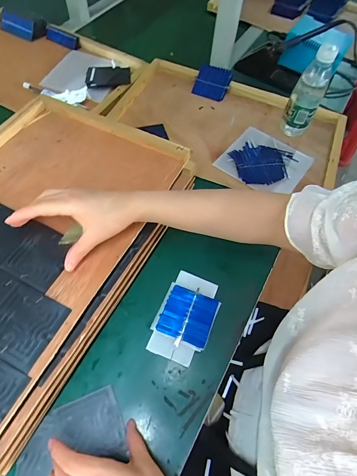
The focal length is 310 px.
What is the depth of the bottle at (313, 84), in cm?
61.9
